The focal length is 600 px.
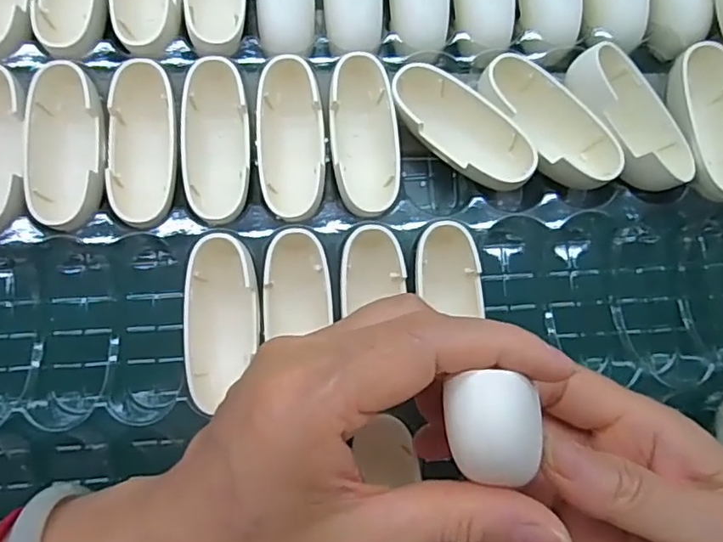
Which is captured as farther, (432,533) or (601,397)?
(601,397)

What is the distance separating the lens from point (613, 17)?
27.0 centimetres

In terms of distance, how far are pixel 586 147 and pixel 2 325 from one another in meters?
0.27

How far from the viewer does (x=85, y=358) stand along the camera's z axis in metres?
0.26

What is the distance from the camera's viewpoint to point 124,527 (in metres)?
0.18

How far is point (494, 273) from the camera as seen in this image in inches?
10.72

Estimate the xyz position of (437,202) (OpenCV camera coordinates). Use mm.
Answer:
(35, -32, 274)

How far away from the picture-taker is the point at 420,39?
10.22 inches

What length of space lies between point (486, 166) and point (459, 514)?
0.15m

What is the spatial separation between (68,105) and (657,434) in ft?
0.87

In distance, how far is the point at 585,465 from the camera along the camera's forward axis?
0.19 m

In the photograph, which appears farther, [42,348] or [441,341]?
[42,348]

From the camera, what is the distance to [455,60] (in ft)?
0.84

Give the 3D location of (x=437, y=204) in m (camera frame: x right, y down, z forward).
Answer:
(0.034, -0.031, 0.273)

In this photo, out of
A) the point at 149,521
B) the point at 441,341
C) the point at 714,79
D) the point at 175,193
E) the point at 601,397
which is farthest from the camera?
the point at 714,79

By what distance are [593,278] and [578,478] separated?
11.2 centimetres

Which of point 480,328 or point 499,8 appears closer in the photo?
point 480,328

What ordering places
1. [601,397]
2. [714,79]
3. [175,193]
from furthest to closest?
[714,79], [175,193], [601,397]

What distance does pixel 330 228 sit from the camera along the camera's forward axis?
0.24m

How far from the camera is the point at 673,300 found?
0.900ft

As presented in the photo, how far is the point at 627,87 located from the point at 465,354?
0.555 ft

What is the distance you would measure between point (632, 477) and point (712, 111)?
0.587ft

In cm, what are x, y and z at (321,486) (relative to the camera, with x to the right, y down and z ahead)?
(-1.0, 5.4, 15.6)
